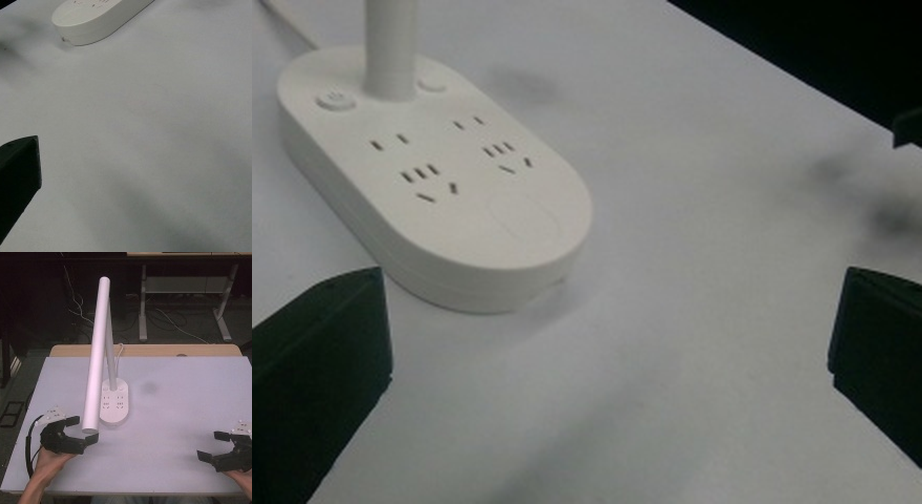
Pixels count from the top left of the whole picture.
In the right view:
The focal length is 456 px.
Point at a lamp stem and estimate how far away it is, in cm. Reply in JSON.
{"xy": [387, 48], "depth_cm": 20.5}
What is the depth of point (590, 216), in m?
0.208
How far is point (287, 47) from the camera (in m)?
0.284
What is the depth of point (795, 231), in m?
0.311
